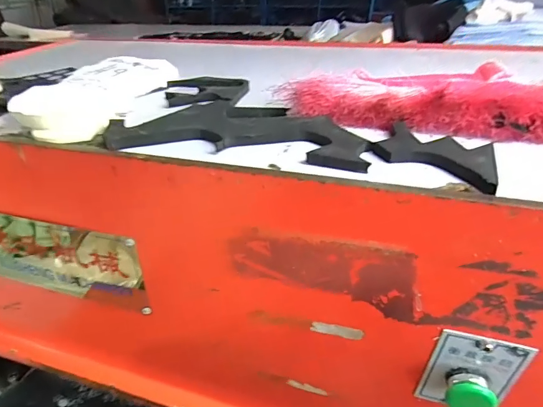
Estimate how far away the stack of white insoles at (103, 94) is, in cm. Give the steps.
Endpoints: (22, 126), (175, 66)
True size ≈ 19.0 cm
Size in the image = √((175 − 22)² + (126 − 66)²) = 164 px
Focal length ≈ 370 px
Depth = focal length × true size / size in the image = 370 × 19.0 / 164 = 42.9 cm
